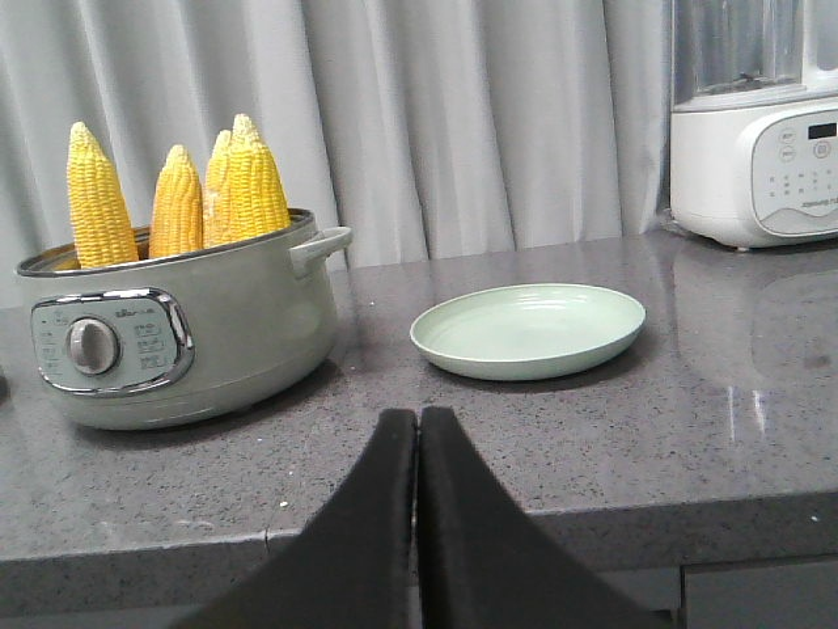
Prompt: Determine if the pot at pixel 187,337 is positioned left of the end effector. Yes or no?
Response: yes

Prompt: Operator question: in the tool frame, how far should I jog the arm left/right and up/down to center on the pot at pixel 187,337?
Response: 16.0 centimetres to the left; 12.3 centimetres down

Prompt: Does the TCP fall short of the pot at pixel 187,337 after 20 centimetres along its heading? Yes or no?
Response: yes

